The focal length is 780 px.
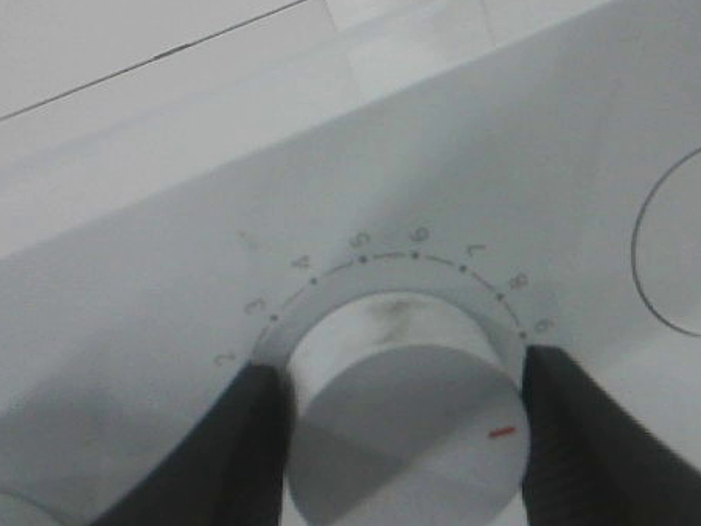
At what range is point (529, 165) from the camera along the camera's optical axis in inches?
4.73

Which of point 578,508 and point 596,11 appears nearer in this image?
point 578,508

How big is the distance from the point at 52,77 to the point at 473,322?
0.719 metres

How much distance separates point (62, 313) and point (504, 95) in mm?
73

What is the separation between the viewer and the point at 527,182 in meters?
0.121

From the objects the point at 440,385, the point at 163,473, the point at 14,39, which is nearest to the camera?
the point at 163,473

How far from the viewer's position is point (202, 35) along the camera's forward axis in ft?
2.458

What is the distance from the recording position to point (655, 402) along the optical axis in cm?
13.7

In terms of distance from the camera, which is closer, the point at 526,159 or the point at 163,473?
the point at 163,473

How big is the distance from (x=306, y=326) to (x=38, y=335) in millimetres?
39

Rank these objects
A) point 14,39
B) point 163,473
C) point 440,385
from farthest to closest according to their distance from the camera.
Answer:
point 14,39 → point 440,385 → point 163,473

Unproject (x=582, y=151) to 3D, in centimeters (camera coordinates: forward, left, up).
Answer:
(12.1, -3.7, 1.8)

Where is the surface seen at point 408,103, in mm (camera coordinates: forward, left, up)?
(115, -9, 24)

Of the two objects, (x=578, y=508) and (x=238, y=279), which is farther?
(x=238, y=279)

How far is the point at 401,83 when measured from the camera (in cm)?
11.6

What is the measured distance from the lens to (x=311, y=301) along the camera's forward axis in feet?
0.398

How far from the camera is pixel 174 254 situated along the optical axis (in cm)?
11.7

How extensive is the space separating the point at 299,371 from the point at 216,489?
0.103ft

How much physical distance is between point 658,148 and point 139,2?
27.44 inches

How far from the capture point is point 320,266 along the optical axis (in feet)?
0.393

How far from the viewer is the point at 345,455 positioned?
112 millimetres

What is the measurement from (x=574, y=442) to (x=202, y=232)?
59mm

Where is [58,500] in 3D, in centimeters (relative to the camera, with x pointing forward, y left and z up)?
(12.5, 4.5, -3.6)
